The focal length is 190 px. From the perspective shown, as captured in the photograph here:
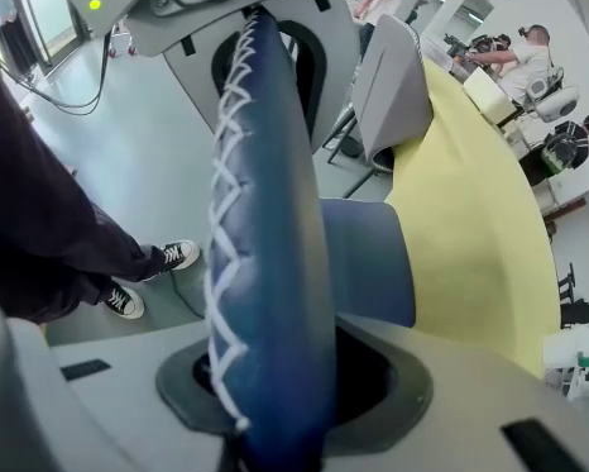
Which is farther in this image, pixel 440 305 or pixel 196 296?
pixel 196 296

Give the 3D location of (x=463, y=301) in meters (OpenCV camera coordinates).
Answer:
(0.293, 0.123, 0.262)

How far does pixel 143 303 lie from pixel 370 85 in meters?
1.200

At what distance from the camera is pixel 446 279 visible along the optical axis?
0.297 m

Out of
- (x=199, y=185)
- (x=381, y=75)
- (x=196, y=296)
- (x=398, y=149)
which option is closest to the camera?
(x=381, y=75)

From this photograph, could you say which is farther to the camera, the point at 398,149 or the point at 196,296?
the point at 196,296

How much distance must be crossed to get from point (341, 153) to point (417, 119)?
86.3cm

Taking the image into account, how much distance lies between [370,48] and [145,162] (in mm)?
1186

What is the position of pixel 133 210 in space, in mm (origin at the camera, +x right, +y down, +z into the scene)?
(-758, -102, 737)

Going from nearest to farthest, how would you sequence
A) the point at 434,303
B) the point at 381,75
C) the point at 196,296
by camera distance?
the point at 434,303 < the point at 381,75 < the point at 196,296

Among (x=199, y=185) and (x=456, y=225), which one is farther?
(x=199, y=185)

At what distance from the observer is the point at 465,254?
26.1 centimetres

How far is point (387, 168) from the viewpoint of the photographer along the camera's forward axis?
2.029 ft

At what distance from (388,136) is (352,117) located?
0.511 meters

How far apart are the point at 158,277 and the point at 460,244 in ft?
3.194

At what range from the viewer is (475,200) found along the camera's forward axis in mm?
238

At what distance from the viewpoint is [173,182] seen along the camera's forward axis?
2.782 ft

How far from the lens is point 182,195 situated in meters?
0.839

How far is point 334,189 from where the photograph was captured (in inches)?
43.88

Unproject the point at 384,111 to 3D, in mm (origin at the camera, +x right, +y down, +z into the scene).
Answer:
(264, -356, 451)

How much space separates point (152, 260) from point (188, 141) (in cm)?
71.6

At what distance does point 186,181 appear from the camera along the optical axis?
0.869 metres

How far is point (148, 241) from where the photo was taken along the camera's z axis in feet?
2.393
